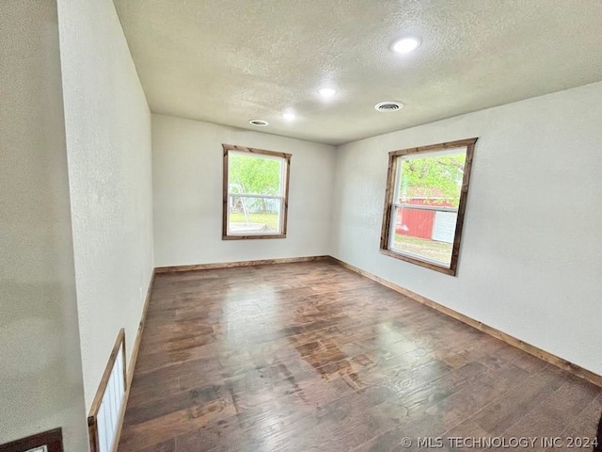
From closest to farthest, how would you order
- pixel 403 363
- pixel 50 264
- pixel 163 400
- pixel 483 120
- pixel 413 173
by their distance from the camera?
pixel 50 264
pixel 163 400
pixel 403 363
pixel 483 120
pixel 413 173

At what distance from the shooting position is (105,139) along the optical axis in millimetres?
1265

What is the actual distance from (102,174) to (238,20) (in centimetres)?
122

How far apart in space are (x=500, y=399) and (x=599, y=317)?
1.12 m

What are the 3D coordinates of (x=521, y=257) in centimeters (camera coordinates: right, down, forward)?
(219, 31, 247)

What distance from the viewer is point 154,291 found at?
10.8ft

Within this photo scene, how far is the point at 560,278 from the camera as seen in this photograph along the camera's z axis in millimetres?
2217

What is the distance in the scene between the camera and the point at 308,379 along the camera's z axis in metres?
1.89

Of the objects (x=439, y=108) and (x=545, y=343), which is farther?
(x=439, y=108)

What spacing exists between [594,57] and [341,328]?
291 cm

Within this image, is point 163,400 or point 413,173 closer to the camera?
point 163,400

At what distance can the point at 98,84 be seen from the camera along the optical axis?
3.75ft

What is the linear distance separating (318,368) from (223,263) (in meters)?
2.95

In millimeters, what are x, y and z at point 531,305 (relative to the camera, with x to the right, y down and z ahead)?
(2221, 764, 2393)

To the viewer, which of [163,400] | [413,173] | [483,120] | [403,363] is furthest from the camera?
[413,173]

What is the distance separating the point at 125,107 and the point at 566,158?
3.63 meters

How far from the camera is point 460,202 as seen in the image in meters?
2.99

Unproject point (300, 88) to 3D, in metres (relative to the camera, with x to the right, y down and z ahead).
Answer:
(0.00, -1.36, 2.48)

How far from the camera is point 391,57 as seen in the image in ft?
6.08

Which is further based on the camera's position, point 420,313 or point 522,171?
point 420,313

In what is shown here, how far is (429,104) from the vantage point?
2715mm

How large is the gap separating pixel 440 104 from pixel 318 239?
10.9 feet

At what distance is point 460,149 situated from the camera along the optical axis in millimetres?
3068
